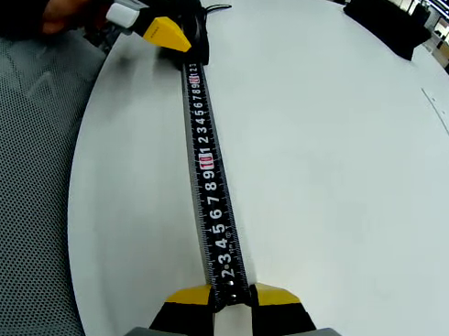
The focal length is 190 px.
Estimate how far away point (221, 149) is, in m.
0.156
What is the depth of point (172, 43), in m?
0.143
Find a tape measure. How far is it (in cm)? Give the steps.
Position in the image: (214, 216)
Opposite edges: (192, 189), (226, 182)
Apparent size = sqrt((226 - 192)**2 + (189 - 182)**2) = 35 px
Actual size ~ 2.3 cm
Depth = focal length * actual size / apparent size = 190 * 2.3 / 35 = 12.5 cm
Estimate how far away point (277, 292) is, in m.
0.091
